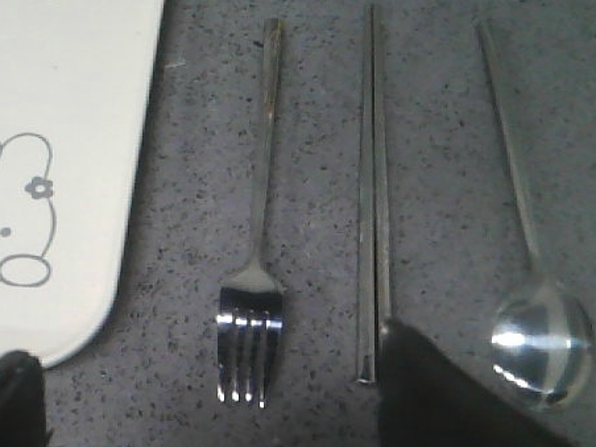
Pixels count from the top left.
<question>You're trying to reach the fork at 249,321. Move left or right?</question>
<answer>Should be right.</answer>
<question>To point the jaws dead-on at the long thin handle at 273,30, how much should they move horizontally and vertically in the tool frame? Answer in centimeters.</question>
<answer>Move 2.9cm right and 4.3cm up.</answer>
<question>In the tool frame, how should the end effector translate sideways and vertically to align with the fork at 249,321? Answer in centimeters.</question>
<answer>It's 1.4cm right and 5.4cm down in the gripper's frame.</answer>
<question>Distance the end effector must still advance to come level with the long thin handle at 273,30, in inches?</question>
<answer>9.0in more.</answer>
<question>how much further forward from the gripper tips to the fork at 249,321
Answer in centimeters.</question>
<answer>Roughly 11.9cm.</answer>
